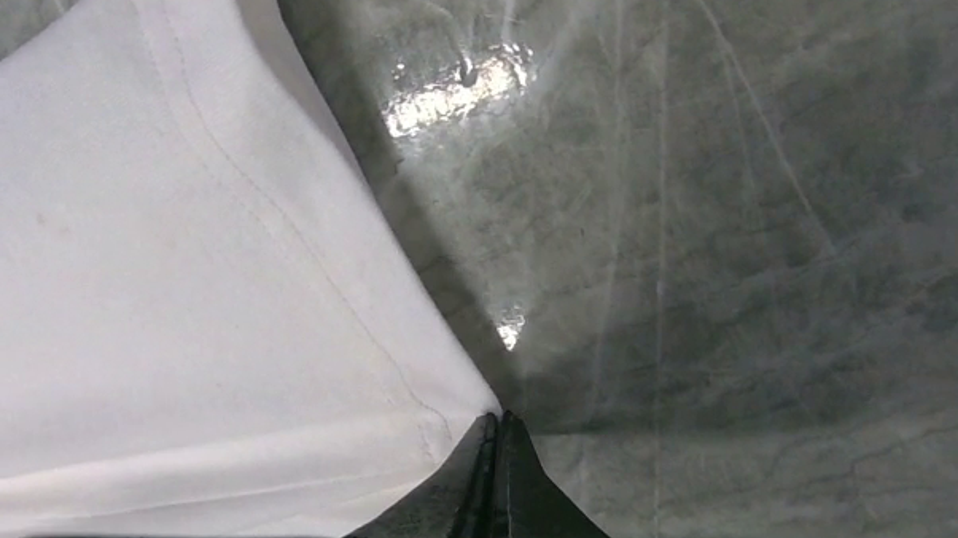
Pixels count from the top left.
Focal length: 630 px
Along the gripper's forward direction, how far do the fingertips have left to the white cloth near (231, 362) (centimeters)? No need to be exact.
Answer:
2 cm.
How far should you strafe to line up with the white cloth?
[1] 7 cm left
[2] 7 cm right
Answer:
[1] 7 cm left
